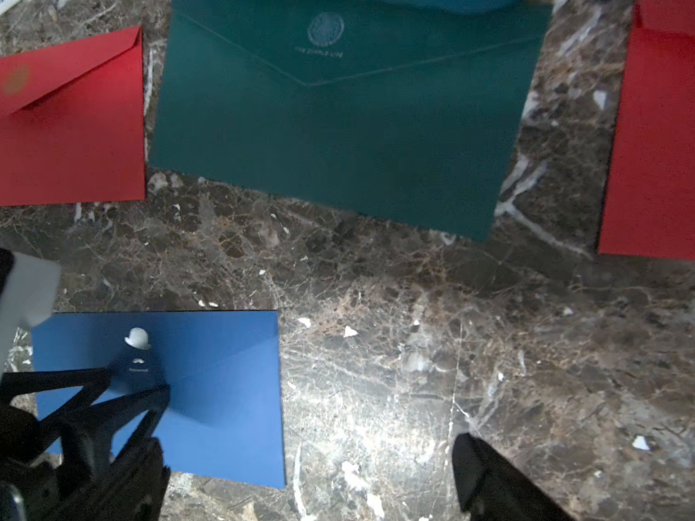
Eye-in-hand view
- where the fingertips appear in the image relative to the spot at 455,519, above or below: above
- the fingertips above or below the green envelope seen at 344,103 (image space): below
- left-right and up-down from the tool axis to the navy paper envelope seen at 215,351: left: 7 cm, down: 5 cm
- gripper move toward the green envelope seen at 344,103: right: 2 cm, up: 9 cm, forward: 14 cm
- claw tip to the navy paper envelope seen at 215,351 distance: 13 cm
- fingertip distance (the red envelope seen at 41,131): 30 cm
